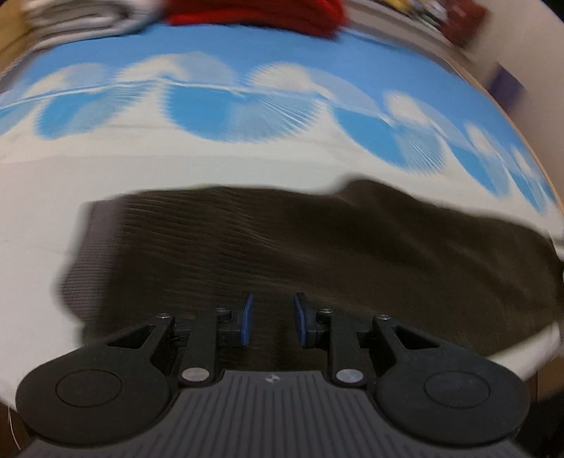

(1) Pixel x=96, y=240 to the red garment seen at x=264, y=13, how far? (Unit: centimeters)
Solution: 82.3 centimetres
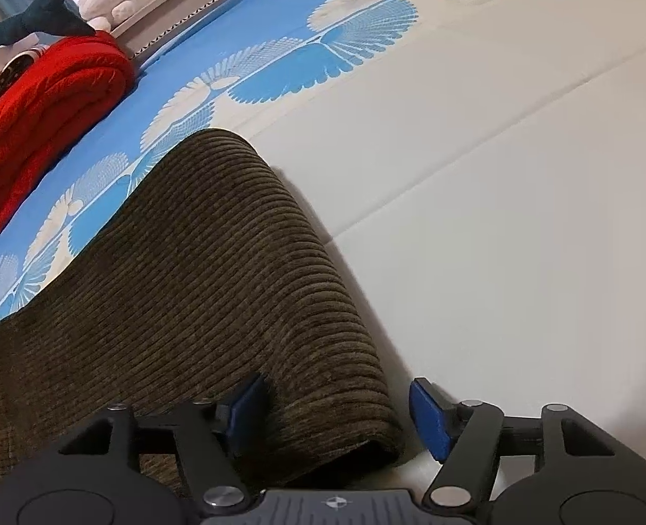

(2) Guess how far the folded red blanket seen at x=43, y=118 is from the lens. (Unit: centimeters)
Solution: 72.6 centimetres
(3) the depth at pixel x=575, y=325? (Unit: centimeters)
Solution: 16.1 centimetres
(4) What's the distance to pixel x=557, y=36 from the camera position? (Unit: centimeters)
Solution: 31.5 centimetres
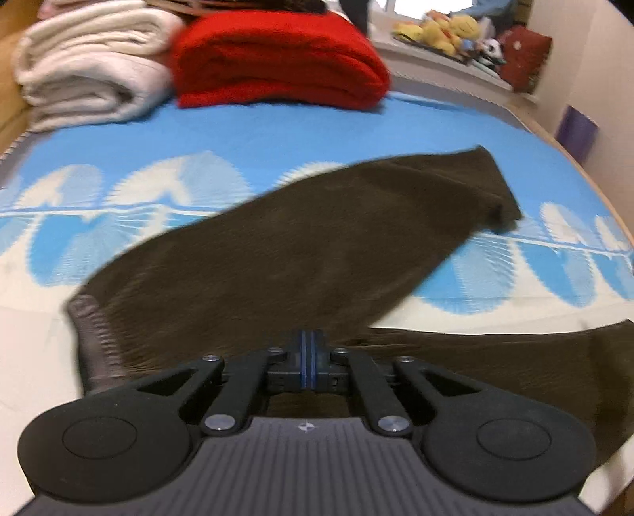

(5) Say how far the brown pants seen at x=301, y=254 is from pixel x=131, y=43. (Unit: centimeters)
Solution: 76.7 centimetres
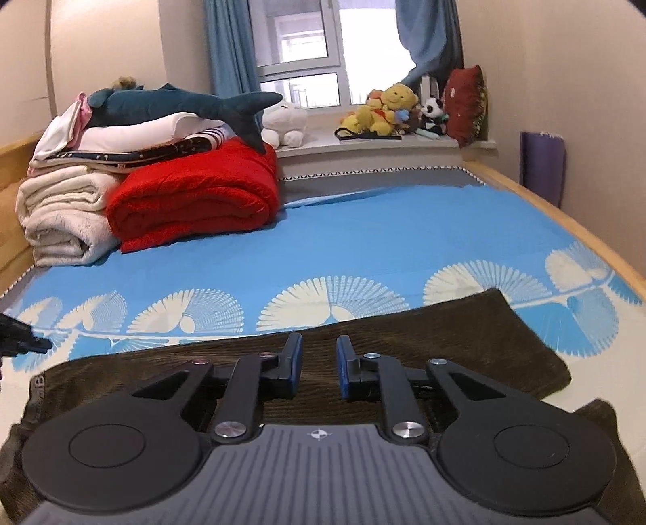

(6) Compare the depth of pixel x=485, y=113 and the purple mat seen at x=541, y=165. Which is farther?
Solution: Pixel x=485, y=113
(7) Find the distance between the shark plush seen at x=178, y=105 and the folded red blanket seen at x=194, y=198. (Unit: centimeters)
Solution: 41.2 centimetres
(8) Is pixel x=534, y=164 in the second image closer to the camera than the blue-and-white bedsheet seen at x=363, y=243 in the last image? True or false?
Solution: True
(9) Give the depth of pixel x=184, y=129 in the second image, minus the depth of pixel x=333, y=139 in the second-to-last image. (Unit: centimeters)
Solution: -10.6 centimetres
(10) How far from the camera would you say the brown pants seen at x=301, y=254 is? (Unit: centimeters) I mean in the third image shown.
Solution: 37.7 centimetres
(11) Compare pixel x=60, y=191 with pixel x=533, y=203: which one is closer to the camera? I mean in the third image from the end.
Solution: Pixel x=533, y=203
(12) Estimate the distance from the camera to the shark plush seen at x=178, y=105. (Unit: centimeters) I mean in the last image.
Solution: 88.6 centimetres
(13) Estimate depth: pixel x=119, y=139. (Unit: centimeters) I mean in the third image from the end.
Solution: 65.0 centimetres
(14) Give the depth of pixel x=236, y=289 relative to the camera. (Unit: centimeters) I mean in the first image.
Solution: 21.5 centimetres
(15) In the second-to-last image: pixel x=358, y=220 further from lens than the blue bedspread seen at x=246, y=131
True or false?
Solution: False
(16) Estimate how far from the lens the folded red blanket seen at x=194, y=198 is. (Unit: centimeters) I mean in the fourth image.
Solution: 82.8 centimetres
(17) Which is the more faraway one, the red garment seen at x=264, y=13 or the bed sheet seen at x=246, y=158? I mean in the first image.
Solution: The red garment
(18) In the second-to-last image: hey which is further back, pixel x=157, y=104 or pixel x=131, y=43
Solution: Pixel x=157, y=104
